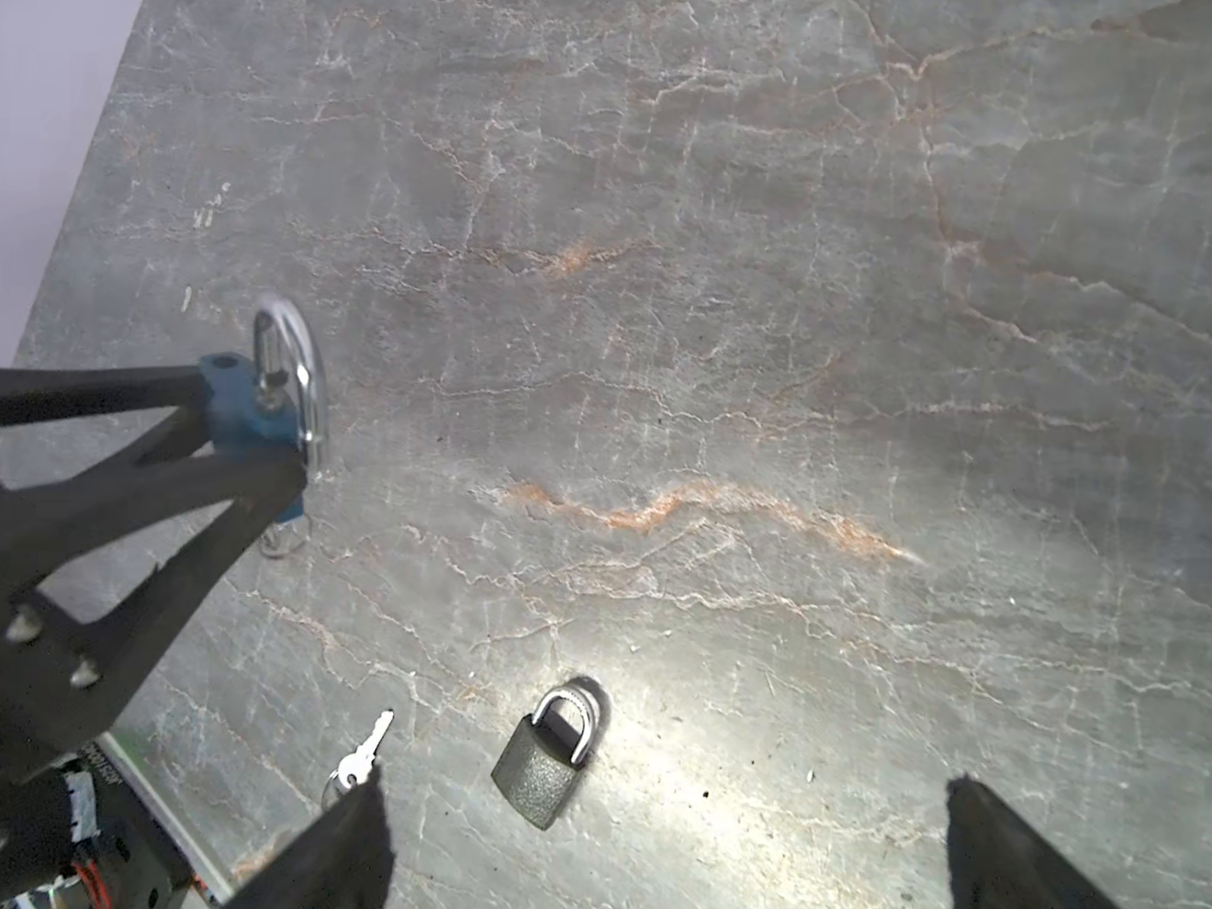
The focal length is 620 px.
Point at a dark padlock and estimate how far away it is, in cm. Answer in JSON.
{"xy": [537, 773], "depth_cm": 24.7}
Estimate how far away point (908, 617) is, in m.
0.213
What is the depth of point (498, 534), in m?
0.279
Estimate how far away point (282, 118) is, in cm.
36.2
